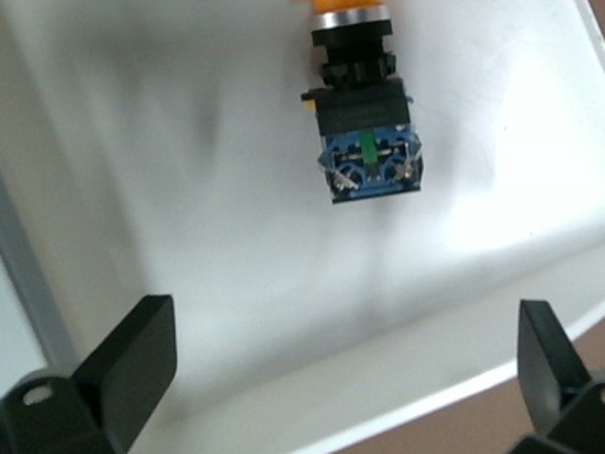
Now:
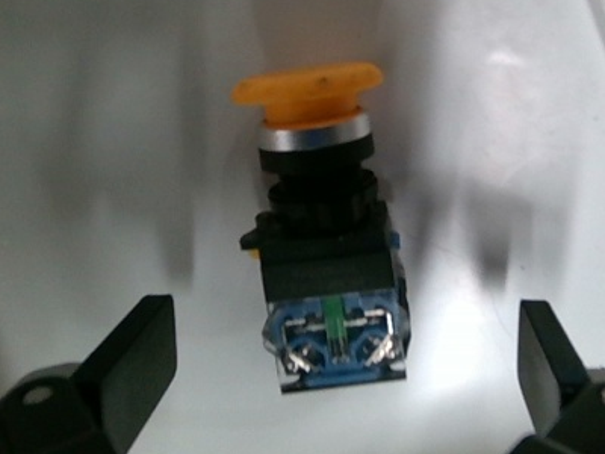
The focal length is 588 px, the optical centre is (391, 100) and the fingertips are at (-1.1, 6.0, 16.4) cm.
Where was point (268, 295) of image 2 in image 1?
[322, 132]
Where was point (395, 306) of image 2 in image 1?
[411, 138]
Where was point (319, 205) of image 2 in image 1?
[356, 64]
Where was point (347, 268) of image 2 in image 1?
[376, 109]
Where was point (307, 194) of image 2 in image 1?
[347, 58]
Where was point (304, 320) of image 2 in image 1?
[347, 150]
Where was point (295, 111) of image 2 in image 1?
[336, 0]
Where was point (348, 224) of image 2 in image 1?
[377, 78]
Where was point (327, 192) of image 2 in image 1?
[361, 55]
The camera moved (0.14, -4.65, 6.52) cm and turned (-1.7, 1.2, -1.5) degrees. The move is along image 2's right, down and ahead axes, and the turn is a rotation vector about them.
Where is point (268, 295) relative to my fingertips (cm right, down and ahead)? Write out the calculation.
Same point in image 1: (322, 132)
Lens distortion: small
With the camera's turn undone = (322, 132) rotated by (1.7, -1.2, 1.5) degrees = (309, 113)
Parallax in y = 113 - 295 = -182 px
Pixels from centre = 113 - 100 = 13 px
Depth = (focal length · move down - pixels from centre · move ahead) / parallax = (588 · (-4.65) - 13 · 6.52) / (-182) = (-2734.2 - 84.76) / (-182) = -2818.96 / (-182) = 15.5 cm
Right of the camera = (x - centre x) · depth / focal length = (268 - 391) · 15.5 / 588 = -3.2 cm
Down from the camera = (y - centre y) · depth / focal length = (295 - 100) · 15.5 / 588 = 5.1 cm
From the fingertips = (right, down, depth) - fingertips = (-3.2, 5.1, 15.5) - (-1.1, 6.0, 16.4) = (-2.1, -0.9, -0.9) cm
Would the fingertips close on that exact spot? maybe
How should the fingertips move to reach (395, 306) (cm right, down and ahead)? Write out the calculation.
Same point in image 1: (411, 138)
Lens distortion: small
With the camera's turn undone = (411, 138) rotated by (1.7, -1.2, 1.5) degrees = (398, 121)
Parallax in y = 121 - 306 = -185 px
Pixels from centre = 121 - 100 = 21 px
Depth = (focal length · move down - pixels from centre · move ahead) / parallax = (588 · (-4.65) - 21 · 6.52) / (-185) = (-2734.2 - 136.92) / (-185) = -2871.12 / (-185) = 15.5 cm
Right of the camera = (x - centre x) · depth / focal length = (395 - 391) · 15.5 / 588 = 0.1 cm
Down from the camera = (y - centre y) · depth / focal length = (306 - 100) · 15.5 / 588 = 5.4 cm
From the fingertips = (right, down, depth) - fingertips = (0.1, 5.4, 15.5) - (-1.1, 6.0, 16.4) = (1.2, -0.6, -0.9) cm
Would the fingertips close on that exact spot? yes
